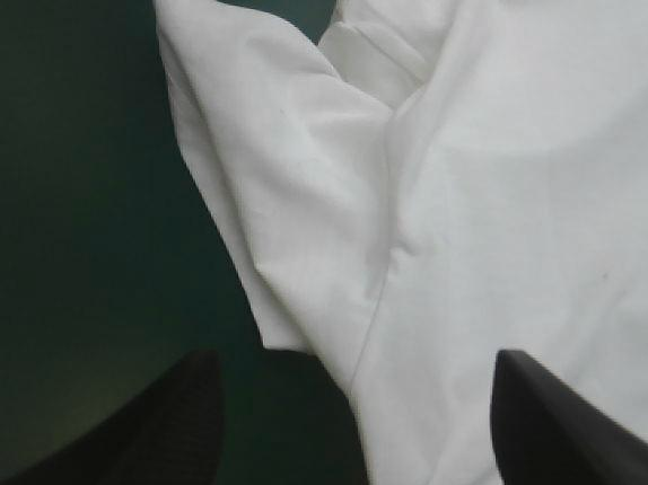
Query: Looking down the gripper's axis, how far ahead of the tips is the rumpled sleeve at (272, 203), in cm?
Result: Roughly 12.6 cm
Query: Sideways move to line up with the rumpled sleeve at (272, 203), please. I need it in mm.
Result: Left: 36 mm
